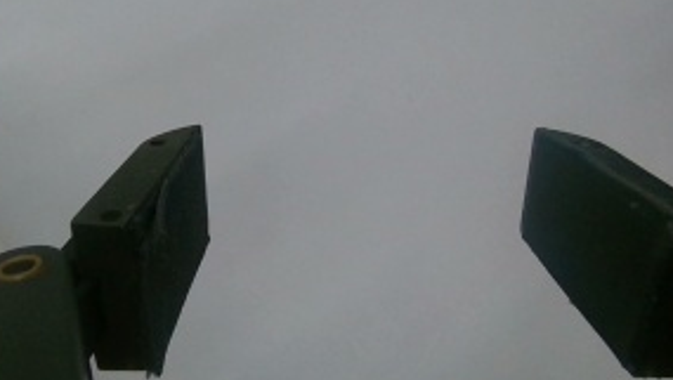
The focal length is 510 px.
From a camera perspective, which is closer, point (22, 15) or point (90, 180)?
point (90, 180)

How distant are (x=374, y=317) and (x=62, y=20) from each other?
219 mm

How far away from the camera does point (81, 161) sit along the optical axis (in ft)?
0.745

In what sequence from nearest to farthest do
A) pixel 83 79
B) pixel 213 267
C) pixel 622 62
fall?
pixel 213 267 < pixel 83 79 < pixel 622 62

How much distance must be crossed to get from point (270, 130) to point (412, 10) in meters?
0.120

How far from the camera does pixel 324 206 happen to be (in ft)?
0.772

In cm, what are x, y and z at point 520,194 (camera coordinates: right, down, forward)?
(9.0, 0.2, 25.5)

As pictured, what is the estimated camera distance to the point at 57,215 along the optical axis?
0.215m

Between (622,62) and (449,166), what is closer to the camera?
(449,166)

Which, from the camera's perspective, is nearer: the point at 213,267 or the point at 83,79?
the point at 213,267

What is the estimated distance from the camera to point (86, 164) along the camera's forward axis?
0.745ft

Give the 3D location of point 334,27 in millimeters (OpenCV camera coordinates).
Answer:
(-1, -92, 283)

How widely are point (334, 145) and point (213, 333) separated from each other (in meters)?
0.103

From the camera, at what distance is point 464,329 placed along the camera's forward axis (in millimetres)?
222

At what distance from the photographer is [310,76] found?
266mm

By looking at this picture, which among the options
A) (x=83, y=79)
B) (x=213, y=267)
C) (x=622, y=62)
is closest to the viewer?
(x=213, y=267)

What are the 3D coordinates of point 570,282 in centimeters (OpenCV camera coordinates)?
(4.1, 1.6, 9.3)

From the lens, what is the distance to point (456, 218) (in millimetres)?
244

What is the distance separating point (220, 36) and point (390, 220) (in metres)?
0.133

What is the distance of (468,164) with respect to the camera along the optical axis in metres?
0.258

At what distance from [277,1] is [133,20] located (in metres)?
0.080

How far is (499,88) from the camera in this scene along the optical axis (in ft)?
0.928
